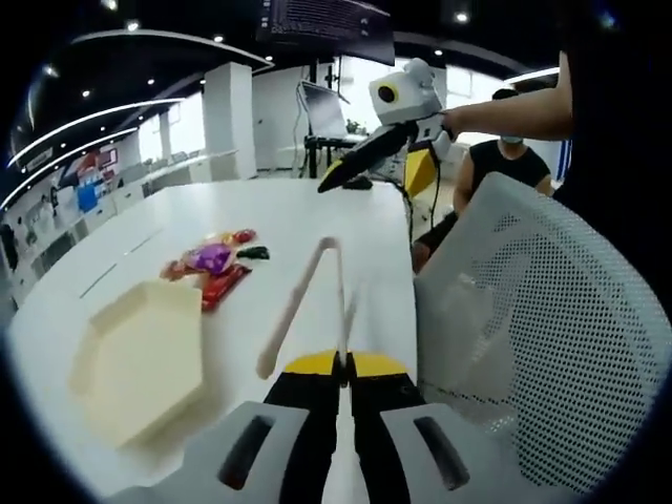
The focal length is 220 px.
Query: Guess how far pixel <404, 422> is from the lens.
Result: It's about 4.9 centimeters away.
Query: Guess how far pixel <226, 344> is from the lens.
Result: It's about 18.0 centimeters away.
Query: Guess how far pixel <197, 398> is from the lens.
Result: It's about 12.6 centimeters away.
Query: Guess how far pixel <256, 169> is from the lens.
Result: It's about 431.2 centimeters away.
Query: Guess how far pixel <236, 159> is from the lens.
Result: It's about 338.1 centimeters away.
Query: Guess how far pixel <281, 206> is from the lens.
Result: It's about 49.5 centimeters away.
